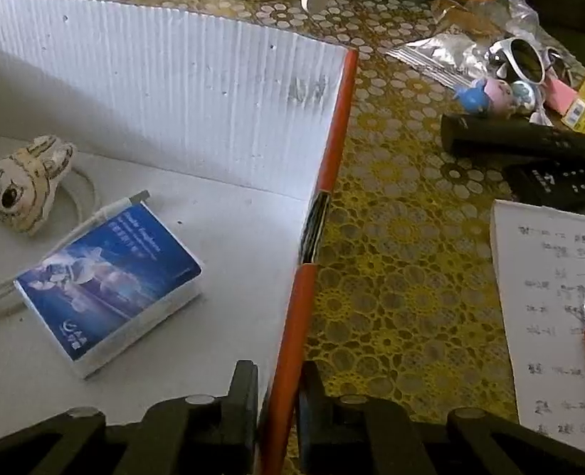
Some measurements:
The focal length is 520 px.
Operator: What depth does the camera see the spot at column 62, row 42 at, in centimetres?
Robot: 24.5 cm.
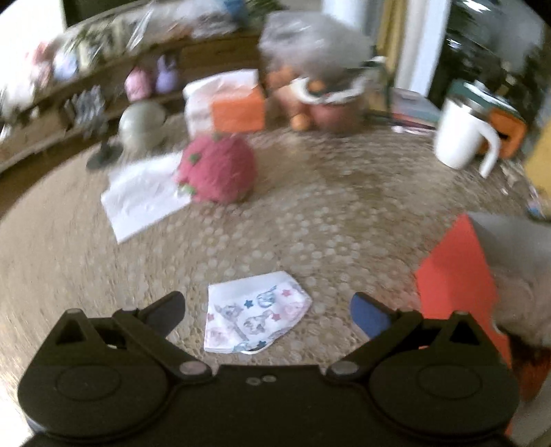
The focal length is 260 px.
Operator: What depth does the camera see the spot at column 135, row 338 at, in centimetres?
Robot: 6.9 cm.
